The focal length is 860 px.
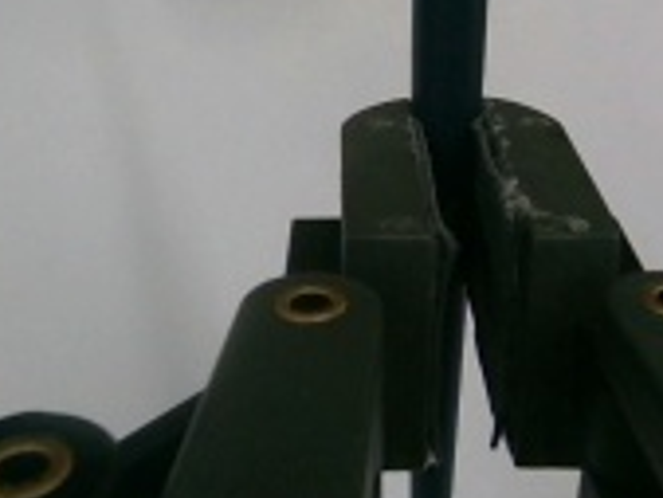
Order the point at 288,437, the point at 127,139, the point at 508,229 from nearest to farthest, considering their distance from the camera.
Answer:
the point at 288,437 → the point at 508,229 → the point at 127,139

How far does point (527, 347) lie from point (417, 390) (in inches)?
0.44

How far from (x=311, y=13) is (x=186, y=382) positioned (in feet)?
0.45

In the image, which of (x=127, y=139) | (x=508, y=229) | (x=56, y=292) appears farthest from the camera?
(x=127, y=139)

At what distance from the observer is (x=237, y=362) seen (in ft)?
0.22

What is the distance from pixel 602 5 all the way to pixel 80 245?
201 millimetres

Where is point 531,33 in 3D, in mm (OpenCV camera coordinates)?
(71, -76, 294)

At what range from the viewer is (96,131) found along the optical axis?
259mm

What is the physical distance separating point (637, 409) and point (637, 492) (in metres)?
0.01

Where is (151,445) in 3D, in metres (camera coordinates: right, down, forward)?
(-0.014, 0.015, 0.069)

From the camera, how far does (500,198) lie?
84mm

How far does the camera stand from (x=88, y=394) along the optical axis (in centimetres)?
21.8

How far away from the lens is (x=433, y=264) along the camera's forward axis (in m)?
0.08

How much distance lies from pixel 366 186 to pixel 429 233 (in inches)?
0.41

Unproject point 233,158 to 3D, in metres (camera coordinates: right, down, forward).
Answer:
(-0.029, -0.027, 0.257)

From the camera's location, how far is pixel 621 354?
0.225ft

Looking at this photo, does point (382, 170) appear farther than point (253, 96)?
No

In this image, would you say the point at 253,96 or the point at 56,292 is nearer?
the point at 56,292

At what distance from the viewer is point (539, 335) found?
0.08 meters

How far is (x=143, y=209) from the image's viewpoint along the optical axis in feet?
0.81

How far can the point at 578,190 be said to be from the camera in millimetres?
83

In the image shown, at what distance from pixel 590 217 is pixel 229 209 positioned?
0.18 m

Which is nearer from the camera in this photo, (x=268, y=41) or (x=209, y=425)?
(x=209, y=425)
